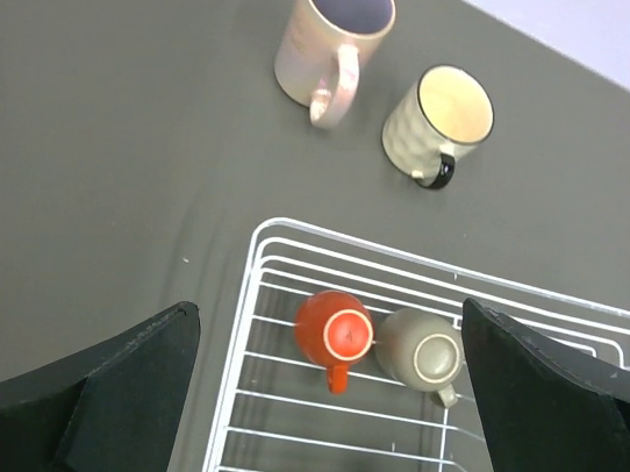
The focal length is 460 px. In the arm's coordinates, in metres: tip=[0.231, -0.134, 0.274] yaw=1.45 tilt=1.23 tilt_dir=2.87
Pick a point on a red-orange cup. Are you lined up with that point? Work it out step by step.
Red-orange cup: at (334, 333)
Where the gripper would land if lowered vertically: (216, 371)
Gap right in the image ≈ 0.073 m
Gap up in the image ≈ 0.024 m
Image right, in the arm's axes = (cos(yaw), sin(yaw)) = (cos(1.45), sin(1.45)) = (0.121, 0.993)
Image up, in the arm's axes = (-sin(yaw), cos(yaw)) = (-0.993, 0.121)
Move = gap right × image right + gap up × image up = 0.073 × (0.121, 0.993) + 0.024 × (-0.993, 0.121) = (-0.015, 0.075) m
Target = tip + move = (0.231, -0.134) + (-0.015, 0.075) = (0.216, -0.059) m
Length of the move = √((-0.015)² + 0.075²) = 0.076 m
Lined up (within 0.02 m)? 0.076 ≥ 0.02, so no
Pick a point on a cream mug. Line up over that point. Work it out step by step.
Cream mug: at (328, 48)
Where the gripper would land if lowered vertically: (216, 371)
Gap right in the image ≈ 0.061 m
Gap up in the image ≈ 0.268 m
Image right, in the arm's axes = (cos(yaw), sin(yaw)) = (cos(1.45), sin(1.45)) = (0.121, 0.993)
Image up, in the arm's axes = (-sin(yaw), cos(yaw)) = (-0.993, 0.121)
Move = gap right × image right + gap up × image up = 0.061 × (0.121, 0.993) + 0.268 × (-0.993, 0.121) = (-0.259, 0.093) m
Target = tip + move = (0.231, -0.134) + (-0.259, 0.093) = (-0.028, -0.041) m
Length of the move = √((-0.259)² + 0.093²) = 0.275 m
Lined up already (within 0.02 m)? 0.275 ≥ 0.02, so no
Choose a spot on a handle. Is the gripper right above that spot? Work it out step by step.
Handle: at (331, 101)
Where the gripper would land if lowered vertically: (216, 371)
Gap right in the image ≈ 0.073 m
Gap up in the image ≈ 0.229 m
Image right, in the arm's axes = (cos(yaw), sin(yaw)) = (cos(1.45), sin(1.45)) = (0.121, 0.993)
Image up, in the arm's axes = (-sin(yaw), cos(yaw)) = (-0.993, 0.121)
Move = gap right × image right + gap up × image up = 0.073 × (0.121, 0.993) + 0.229 × (-0.993, 0.121) = (-0.219, 0.100) m
Target = tip + move = (0.231, -0.134) + (-0.219, 0.100) = (0.012, -0.034) m
Length of the move = √((-0.219)² + 0.100²) = 0.241 m
Lined up (within 0.02 m)? 0.241 ≥ 0.02, so no
